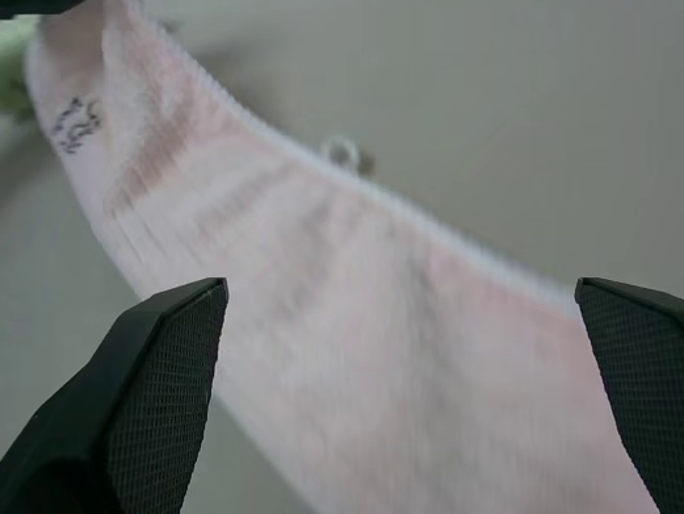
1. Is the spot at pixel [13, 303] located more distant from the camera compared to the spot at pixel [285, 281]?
yep
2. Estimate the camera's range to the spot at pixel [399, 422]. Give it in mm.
180 millimetres
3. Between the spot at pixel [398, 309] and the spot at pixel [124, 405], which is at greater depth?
the spot at pixel [398, 309]
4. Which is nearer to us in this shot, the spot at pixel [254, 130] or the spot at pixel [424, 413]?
the spot at pixel [424, 413]
